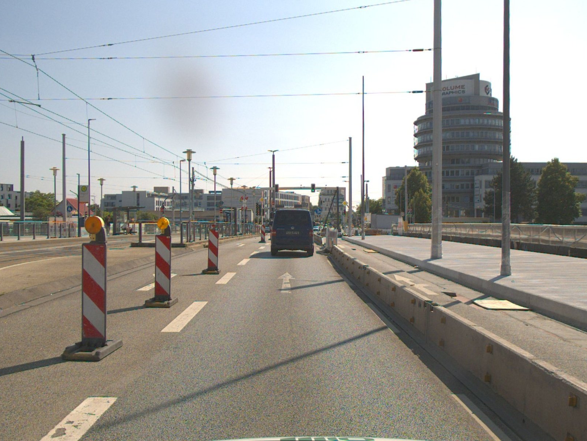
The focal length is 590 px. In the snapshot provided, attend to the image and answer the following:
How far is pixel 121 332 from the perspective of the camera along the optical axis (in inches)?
311

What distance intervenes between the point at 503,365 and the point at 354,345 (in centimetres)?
254

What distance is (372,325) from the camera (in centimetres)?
877

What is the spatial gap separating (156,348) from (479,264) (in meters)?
13.4

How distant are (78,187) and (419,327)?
128ft

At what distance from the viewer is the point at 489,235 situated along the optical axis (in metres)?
32.0

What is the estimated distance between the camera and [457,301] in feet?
37.7

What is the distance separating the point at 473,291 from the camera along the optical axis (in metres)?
14.0

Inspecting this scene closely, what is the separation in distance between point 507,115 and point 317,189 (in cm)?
6127

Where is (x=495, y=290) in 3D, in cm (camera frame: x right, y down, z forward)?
(461, 151, 1348)

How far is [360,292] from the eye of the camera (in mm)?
12758

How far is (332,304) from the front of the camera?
1084cm

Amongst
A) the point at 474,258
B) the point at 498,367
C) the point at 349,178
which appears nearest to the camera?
the point at 498,367

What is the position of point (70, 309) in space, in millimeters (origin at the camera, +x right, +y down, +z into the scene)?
(-3668, 1398, 9784)

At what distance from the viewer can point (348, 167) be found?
61022 mm

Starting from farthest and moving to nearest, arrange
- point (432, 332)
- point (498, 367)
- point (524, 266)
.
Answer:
point (524, 266), point (432, 332), point (498, 367)

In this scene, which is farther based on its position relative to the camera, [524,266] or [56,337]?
[524,266]

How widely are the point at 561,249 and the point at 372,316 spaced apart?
1676 centimetres

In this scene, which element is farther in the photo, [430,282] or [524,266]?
[524,266]

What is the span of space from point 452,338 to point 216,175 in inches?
1330

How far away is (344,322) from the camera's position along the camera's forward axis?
8.97m

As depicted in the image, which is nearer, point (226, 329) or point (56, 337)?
point (56, 337)

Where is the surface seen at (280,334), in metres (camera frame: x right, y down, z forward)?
(-0.17, 1.46, 7.94)
